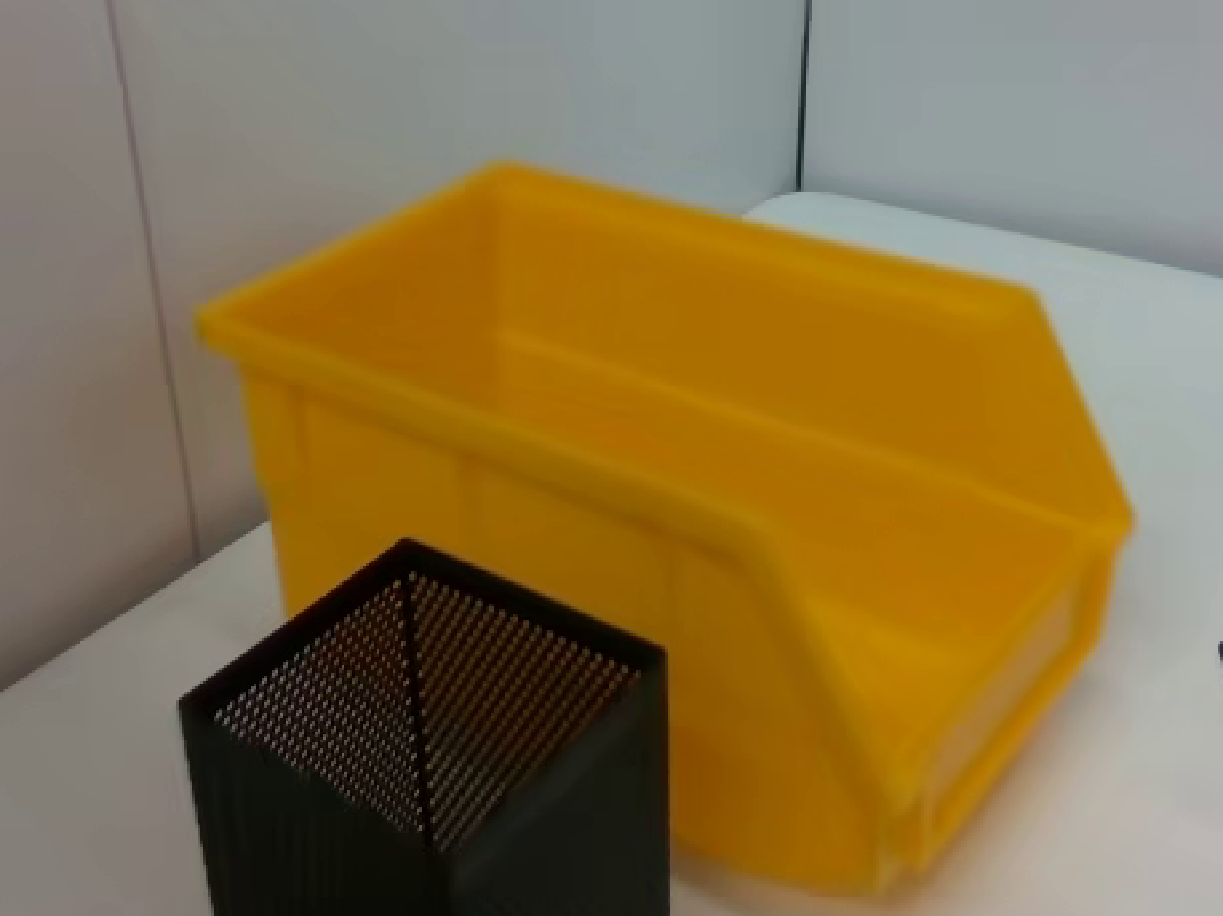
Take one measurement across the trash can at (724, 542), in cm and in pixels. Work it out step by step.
Physical span ≈ 24.2 cm
Opposite edges: (247, 427), (1098, 632)
Span in pixels = √((1098 − 247)² + (632 − 427)²) = 875 px
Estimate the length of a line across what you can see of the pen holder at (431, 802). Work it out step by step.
Physical span ≈ 9.7 cm
Opposite edges: (188, 762), (666, 762)
Span in pixels = 666 − 188 = 478 px
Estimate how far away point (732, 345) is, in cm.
50.2
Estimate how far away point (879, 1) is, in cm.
76.9
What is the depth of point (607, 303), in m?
0.527
